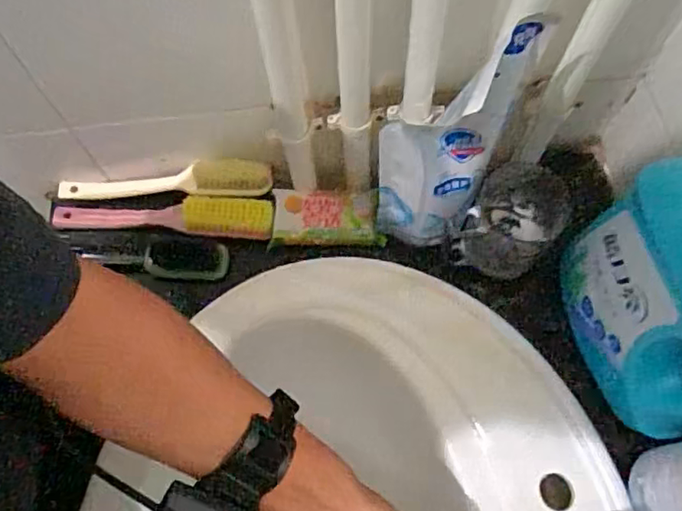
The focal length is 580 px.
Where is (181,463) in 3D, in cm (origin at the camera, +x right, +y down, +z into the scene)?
(-10.1, 13.1, 37.7)

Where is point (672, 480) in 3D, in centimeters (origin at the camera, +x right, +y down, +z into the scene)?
(23.6, 16.0, 43.4)

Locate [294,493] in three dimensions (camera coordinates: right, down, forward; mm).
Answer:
(-31, 157, 399)

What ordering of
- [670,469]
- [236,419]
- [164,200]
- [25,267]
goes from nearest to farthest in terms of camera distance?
[25,267] → [236,419] → [670,469] → [164,200]

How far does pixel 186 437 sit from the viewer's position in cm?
36.6

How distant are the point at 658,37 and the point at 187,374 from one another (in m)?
0.452

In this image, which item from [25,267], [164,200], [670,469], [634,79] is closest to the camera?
[25,267]

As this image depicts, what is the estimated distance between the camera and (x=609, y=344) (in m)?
0.492

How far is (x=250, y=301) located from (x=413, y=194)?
190 mm

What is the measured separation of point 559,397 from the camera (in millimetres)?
514

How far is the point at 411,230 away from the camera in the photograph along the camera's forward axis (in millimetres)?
560

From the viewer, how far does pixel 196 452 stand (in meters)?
0.373

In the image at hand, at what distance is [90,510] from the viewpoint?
485 millimetres

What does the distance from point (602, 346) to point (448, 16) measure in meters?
0.298

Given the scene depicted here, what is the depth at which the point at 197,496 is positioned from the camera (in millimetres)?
366

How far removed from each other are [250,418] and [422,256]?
0.867ft

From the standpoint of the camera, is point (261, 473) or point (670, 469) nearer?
point (261, 473)

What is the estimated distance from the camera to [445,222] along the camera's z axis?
21.00 inches

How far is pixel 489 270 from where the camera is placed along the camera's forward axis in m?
0.568

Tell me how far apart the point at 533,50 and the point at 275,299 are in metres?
0.316

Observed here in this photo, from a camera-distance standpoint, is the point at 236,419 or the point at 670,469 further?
the point at 670,469

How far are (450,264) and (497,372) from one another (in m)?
0.112
